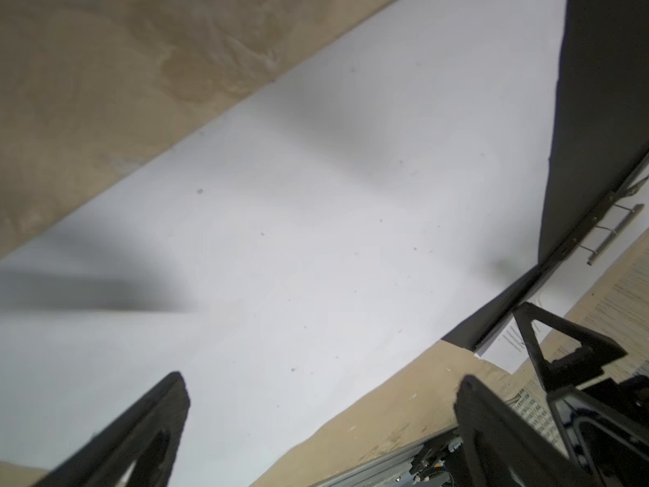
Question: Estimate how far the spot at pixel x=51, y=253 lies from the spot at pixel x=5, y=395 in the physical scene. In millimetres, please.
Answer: roughly 57 millimetres

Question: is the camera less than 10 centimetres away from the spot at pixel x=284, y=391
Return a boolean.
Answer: False

